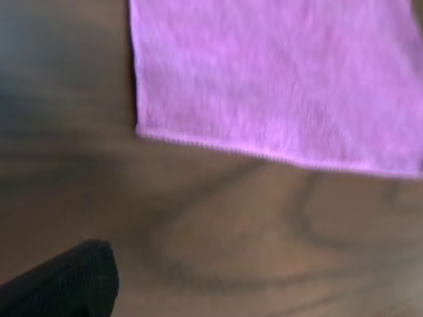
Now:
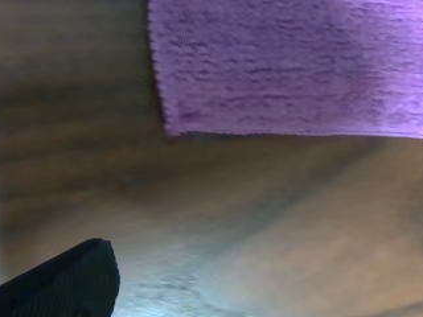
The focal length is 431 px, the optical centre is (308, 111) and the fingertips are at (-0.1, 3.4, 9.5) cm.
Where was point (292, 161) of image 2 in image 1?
[209, 167]
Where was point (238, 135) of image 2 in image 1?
[178, 141]
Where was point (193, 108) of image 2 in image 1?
[154, 120]
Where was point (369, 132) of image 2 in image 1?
[257, 151]
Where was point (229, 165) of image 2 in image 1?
[173, 159]
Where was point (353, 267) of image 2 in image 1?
[252, 243]
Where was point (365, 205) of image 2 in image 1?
[257, 201]
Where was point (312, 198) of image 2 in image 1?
[223, 191]
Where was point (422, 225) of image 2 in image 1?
[294, 221]
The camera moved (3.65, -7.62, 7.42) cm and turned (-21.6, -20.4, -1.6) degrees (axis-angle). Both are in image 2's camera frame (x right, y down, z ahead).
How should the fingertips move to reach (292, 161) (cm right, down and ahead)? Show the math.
Same point in image 1: (209, 167)
Lens distortion: small
Without the rotation = (209, 167) rotated by (21.6, 20.4, 1.6) degrees = (367, 0)
Parallax in y = 0 - 161 = -161 px
Pixels from centre = 0 - 111 = -111 px
Depth = (focal length · move down - pixels from centre · move ahead) / parallax = (431 · (-7.62) - (-111) · 7.42) / (-161) = (-3284.22 - (-823.62)) / (-161) = -2460.6 / (-161) = 15.3 cm
Right of the camera = (x - centre x) · depth / focal length = (292 - 308) · 15.3 / 431 = -0.6 cm
Down from the camera = (y - centre y) · depth / focal length = (161 - 111) · 15.3 / 431 = 1.8 cm
Offset = (right, down, depth) - fingertips = (-0.6, 1.8, 15.3) - (-0.1, 3.4, 9.5) = (-0.5, -1.6, 5.8) cm
Between the fingers? no
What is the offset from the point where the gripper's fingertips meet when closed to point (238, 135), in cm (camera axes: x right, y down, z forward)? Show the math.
Same point in image 1: (178, 141)
Lens distortion: small
Without the rotation = (178, 141) rotated by (21.6, 20.4, 1.6) degrees = (336, -27)
Parallax in y = -27 - 135 = -162 px
Pixels from centre = -27 - 111 = -138 px
Depth = (focal length · move down - pixels from centre · move ahead) / parallax = (431 · (-7.62) - (-138) · 7.42) / (-162) = (-3284.22 - (-1023.96)) / (-162) = -2260.26 / (-162) = 14.0 cm
Right of the camera = (x - centre x) · depth / focal length = (238 - 308) · 14.0 / 431 = -2.3 cm
Down from the camera = (y - centre y) · depth / focal length = (135 - 111) · 14.0 / 431 = 0.8 cm
Offset = (right, down, depth) - fingertips = (-2.3, 0.8, 14.0) - (-0.1, 3.4, 9.5) = (-2.2, -2.6, 4.5) cm
Between the fingers? no
